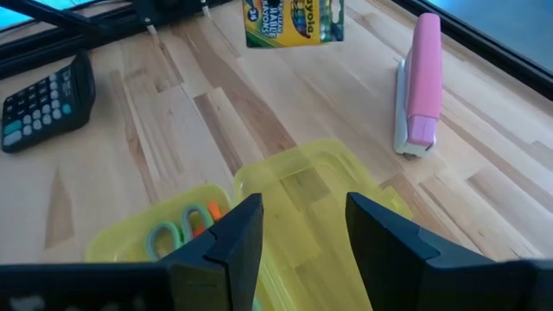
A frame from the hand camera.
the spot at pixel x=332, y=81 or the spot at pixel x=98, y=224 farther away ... The spot at pixel x=332, y=81.
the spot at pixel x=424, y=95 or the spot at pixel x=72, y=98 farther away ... The spot at pixel x=72, y=98.
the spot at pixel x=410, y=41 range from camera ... 45.4 centimetres.
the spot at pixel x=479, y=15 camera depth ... 46.2 centimetres.
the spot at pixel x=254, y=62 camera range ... 45.1 centimetres.
